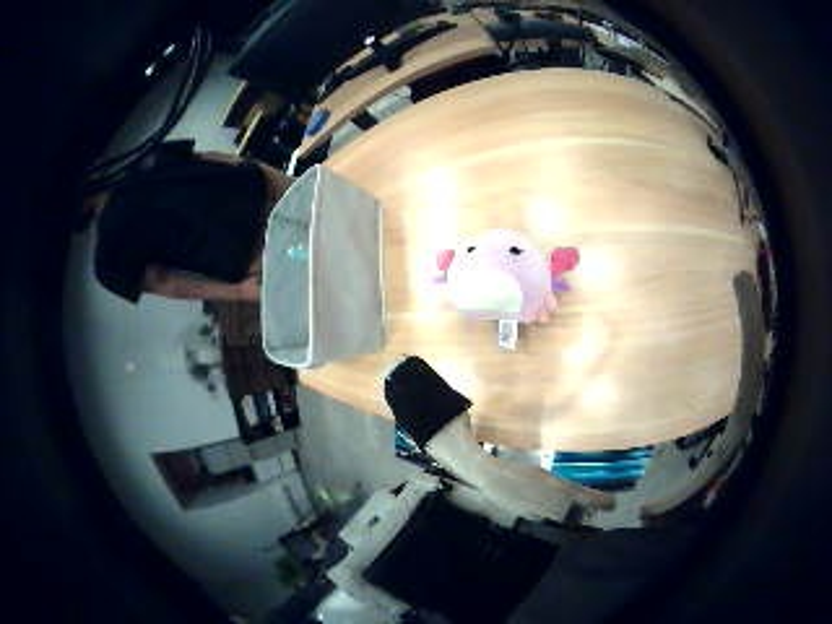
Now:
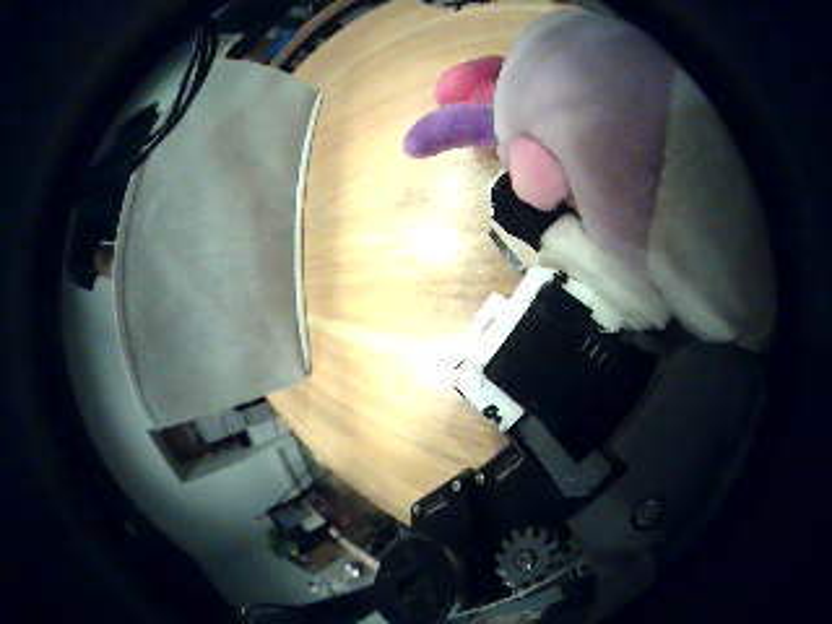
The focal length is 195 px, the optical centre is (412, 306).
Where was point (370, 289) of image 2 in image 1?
[423, 297]
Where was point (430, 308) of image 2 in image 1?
[445, 300]
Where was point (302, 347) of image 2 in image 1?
[384, 329]
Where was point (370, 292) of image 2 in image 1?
[423, 298]
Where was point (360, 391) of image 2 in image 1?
[417, 340]
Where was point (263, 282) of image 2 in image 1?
[372, 297]
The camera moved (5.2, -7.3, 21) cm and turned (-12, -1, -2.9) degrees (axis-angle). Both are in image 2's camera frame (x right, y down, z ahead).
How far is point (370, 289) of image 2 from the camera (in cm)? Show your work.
Match in image 1: (423, 297)
Lens distortion: small
Corrected for the turn = (423, 297) rotated by (12, 1, 2.9) degrees = (428, 256)
Shift in x = 428 - 370 = 58 px
Pixels from centre = 428 - 412 = 16 px
Depth = (focal length × move right - pixels from centre × move ahead) / shift = (195 × 5.2 - 16 × 21) / 58 = (1014 - 336) / 58 = 678 / 58 = 11.7 cm
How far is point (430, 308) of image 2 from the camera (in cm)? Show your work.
Match in image 1: (445, 300)
Lens distortion: small
Corrected for the turn = (445, 300) rotated by (12, 1, 2.9) degrees = (451, 260)
Shift in y = 260 - 308 = -48 px
Pixels from centre = 260 - 306 = -46 px
Depth = (focal length × move down - pixels from centre × move ahead) / shift = (195 × (-7.3) - (-46) × 21) / (-48) = (-1423.5 - (-966)) / (-48) = -457.5 / (-48) = 9.5 cm
